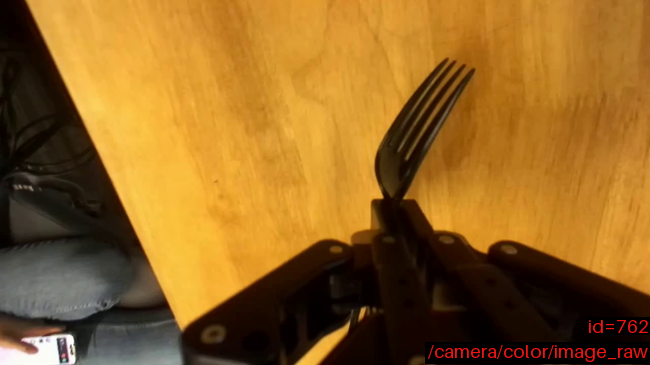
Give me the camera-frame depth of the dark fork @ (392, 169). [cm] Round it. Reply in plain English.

The photo places the dark fork @ (392, 169) at a depth of 16 centimetres.

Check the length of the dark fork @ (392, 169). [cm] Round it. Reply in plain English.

Lengthwise, the dark fork @ (392, 169) comes in at around 7 centimetres.

